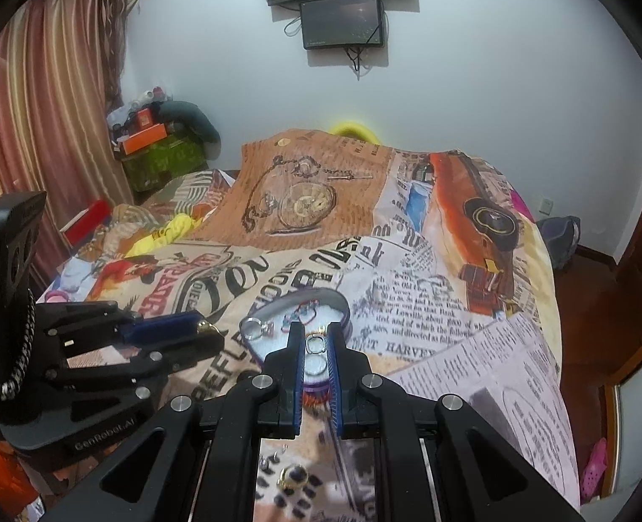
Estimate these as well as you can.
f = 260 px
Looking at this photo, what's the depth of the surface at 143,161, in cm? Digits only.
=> 122.2
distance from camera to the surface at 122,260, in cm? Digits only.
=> 36.1
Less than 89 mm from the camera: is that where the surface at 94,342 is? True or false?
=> false
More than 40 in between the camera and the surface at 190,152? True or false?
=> true
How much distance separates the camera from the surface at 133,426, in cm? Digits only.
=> 6.7
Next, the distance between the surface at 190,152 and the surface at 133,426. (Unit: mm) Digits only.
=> 1754
